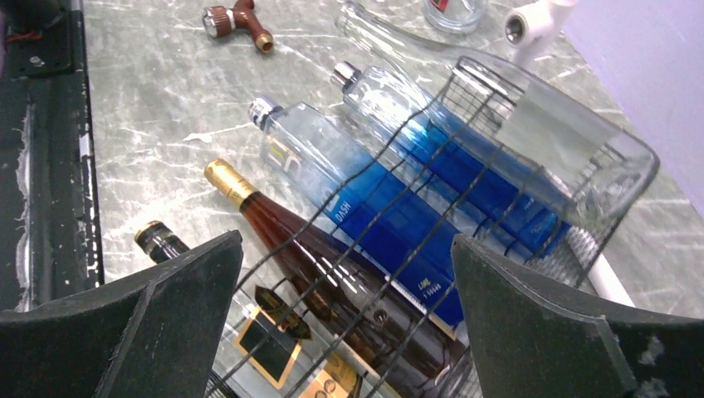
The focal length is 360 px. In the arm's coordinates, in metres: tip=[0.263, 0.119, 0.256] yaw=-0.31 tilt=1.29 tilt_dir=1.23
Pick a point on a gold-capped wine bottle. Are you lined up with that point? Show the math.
Gold-capped wine bottle: at (338, 298)
Going straight down, the gripper lands at: (335, 302)
Error right in the picture ~ 0.002 m
Error up in the picture ~ 0.004 m
Picture right, in the arm's axes = (cos(yaw), sin(yaw)) = (cos(-0.31), sin(-0.31)) = (0.952, -0.305)
Picture up, in the arm's axes = (-sin(yaw), cos(yaw)) = (0.305, 0.952)
Move = error right * picture right + error up * picture up = 0.002 * (0.952, -0.305) + 0.004 * (0.305, 0.952) = (0.003, 0.003) m
Target = tip + move = (0.263, 0.119) + (0.003, 0.003) = (0.266, 0.122) m
Distance to move = sqrt(0.003**2 + 0.003**2) = 0.004 m
Lined up (within 0.02 m)? 0.004 < 0.02, so yes
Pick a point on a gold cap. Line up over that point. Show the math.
Gold cap: at (233, 186)
Going straight down, the gripper lands at: (335, 302)
Error right in the picture ~ -0.108 m
Error up in the picture ~ 0.118 m
Picture right, in the arm's axes = (cos(yaw), sin(yaw)) = (cos(-0.31), sin(-0.31)) = (0.952, -0.305)
Picture up, in the arm's axes = (-sin(yaw), cos(yaw)) = (0.305, 0.952)
Move = error right * picture right + error up * picture up = -0.108 * (0.952, -0.305) + 0.118 * (0.305, 0.952) = (-0.067, 0.145) m
Target = tip + move = (0.263, 0.119) + (-0.067, 0.145) = (0.196, 0.264) m
Distance to move = sqrt((-0.067)**2 + 0.145**2) = 0.160 m
Lined up to begin with (within 0.02 m)? 0.160 >= 0.02, so no
